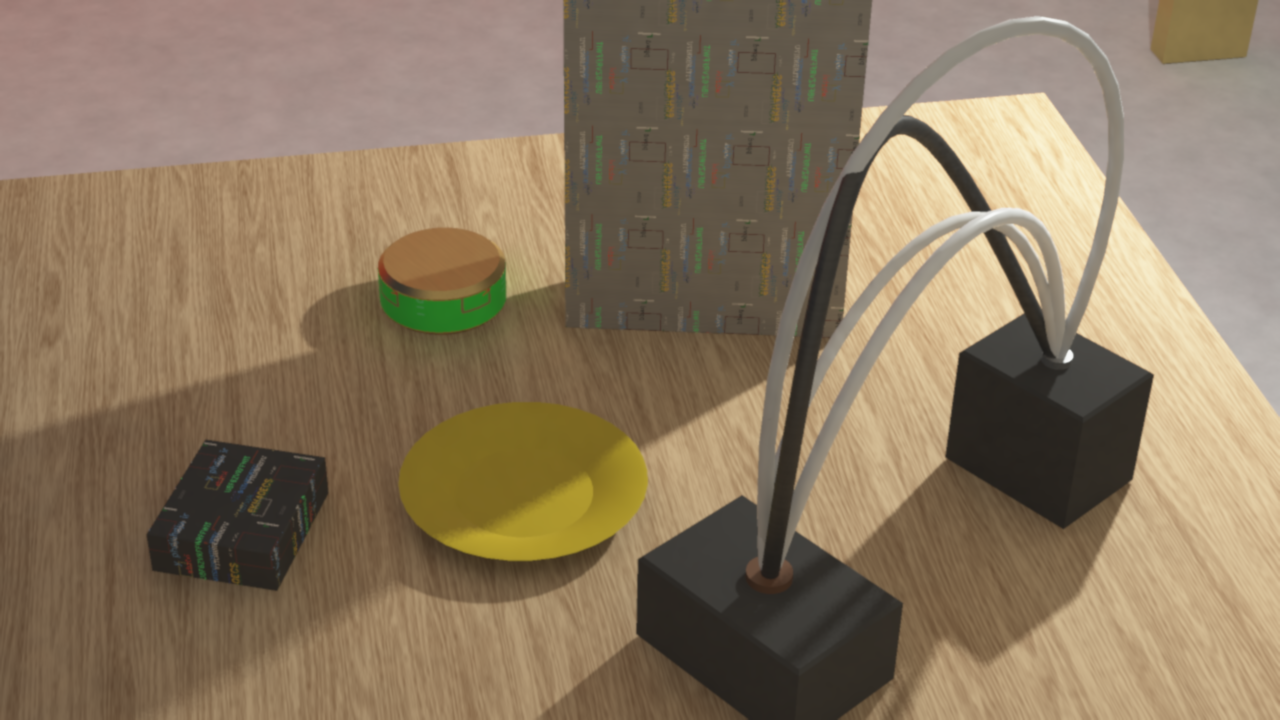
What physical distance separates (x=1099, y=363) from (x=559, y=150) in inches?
19.97

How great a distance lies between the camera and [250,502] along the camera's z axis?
3.823 ft

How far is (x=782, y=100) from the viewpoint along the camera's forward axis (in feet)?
4.10

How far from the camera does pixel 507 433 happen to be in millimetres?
1252

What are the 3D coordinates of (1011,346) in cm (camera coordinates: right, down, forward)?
(21.9, -0.8, 120.7)

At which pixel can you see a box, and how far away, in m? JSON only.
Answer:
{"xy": [238, 515], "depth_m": 1.156}

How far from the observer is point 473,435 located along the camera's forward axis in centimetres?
124.7

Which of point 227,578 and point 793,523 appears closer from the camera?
point 793,523

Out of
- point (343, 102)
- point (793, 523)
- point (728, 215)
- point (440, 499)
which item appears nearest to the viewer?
point (793, 523)

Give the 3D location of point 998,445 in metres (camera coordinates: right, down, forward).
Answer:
(0.212, 0.051, 1.211)

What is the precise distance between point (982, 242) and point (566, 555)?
0.44 meters

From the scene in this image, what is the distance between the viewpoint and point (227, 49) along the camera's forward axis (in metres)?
3.28

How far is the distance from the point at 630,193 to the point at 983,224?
32.8 centimetres

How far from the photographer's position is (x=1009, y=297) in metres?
1.40

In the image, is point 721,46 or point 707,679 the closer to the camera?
point 707,679

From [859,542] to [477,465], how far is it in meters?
0.23

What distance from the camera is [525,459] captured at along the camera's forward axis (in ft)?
4.07

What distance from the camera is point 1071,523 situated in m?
1.20
